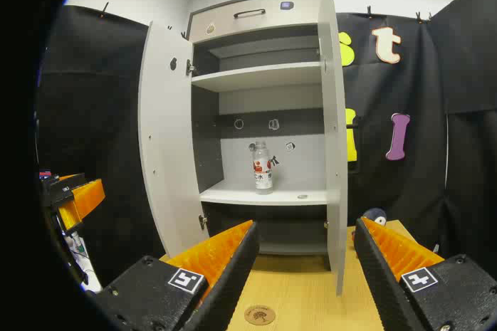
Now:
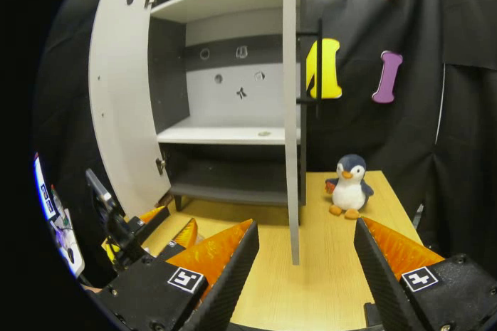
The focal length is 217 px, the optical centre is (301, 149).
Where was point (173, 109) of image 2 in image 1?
[209, 172]
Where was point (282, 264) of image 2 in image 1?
[321, 300]
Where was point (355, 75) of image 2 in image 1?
[371, 139]
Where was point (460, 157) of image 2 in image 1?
[468, 197]
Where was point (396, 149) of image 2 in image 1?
[410, 198]
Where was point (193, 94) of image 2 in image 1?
[227, 159]
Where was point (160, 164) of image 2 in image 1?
[202, 220]
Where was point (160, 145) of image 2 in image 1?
[202, 204]
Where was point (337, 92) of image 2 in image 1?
[356, 156]
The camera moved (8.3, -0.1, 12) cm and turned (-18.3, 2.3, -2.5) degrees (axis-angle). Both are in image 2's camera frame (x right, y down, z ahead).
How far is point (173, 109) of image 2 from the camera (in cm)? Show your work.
Match in image 1: (209, 172)
Lens distortion: too large to triangulate
Depth ≈ 71.2 cm
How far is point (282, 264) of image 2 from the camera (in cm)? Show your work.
Match in image 1: (321, 300)
Lens distortion: too large to triangulate
Depth ≈ 52.1 cm
